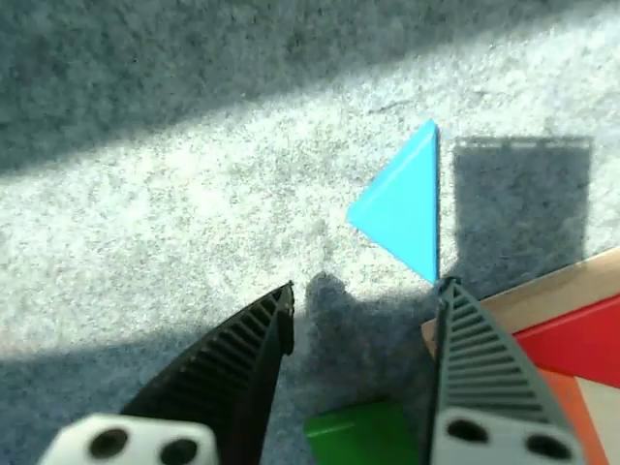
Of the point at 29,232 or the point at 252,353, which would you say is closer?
the point at 252,353

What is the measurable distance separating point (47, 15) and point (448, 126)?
0.108 meters

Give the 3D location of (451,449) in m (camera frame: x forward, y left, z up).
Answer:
(0.069, -0.022, -0.034)

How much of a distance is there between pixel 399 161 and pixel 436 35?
0.106ft

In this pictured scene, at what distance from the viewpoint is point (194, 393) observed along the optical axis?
88 mm

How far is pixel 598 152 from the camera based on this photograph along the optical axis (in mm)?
120

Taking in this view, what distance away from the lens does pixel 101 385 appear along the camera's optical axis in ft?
0.532

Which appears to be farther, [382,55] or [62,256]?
[62,256]

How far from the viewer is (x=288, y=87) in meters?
0.116

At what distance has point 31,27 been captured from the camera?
0.370 feet

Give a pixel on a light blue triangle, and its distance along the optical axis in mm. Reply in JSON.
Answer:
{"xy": [407, 207], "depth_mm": 124}

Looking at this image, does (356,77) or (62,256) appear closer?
(356,77)

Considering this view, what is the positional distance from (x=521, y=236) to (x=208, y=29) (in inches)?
4.14

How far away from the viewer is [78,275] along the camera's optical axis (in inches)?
5.64

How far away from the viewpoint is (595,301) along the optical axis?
129 millimetres

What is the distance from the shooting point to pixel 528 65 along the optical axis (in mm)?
112

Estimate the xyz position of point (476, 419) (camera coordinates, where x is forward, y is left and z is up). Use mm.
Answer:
(75, -28, -32)

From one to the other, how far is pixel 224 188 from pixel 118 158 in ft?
0.102
